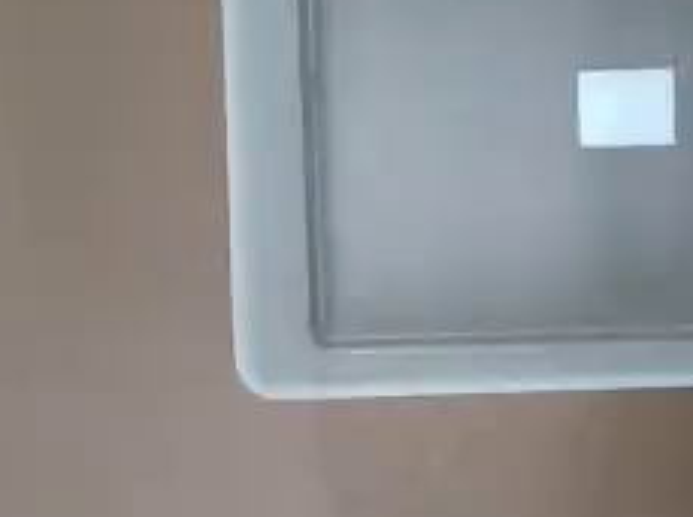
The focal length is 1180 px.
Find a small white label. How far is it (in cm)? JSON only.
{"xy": [624, 107], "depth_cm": 56.2}
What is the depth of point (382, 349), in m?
0.561
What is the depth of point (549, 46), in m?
0.560
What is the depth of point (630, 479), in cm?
56.7
